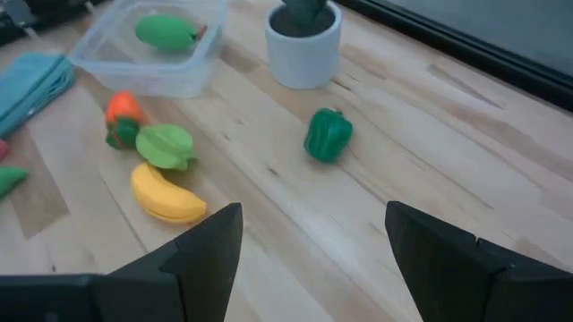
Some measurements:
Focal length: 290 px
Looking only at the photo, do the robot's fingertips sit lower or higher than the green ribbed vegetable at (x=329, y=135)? In the photo, the robot's fingertips appear lower than the green ribbed vegetable at (x=329, y=135).
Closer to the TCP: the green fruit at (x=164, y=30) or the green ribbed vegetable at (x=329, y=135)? My pick is the green ribbed vegetable.
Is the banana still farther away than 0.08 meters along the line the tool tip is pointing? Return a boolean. true
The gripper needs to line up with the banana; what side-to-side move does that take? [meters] Approximately 0.123 meters to the left.
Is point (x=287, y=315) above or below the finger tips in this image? Point (x=287, y=315) appears below the finger tips in the image.
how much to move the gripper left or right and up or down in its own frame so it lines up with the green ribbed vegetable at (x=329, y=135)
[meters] Go 0.030 meters to the right and 0.023 meters down.
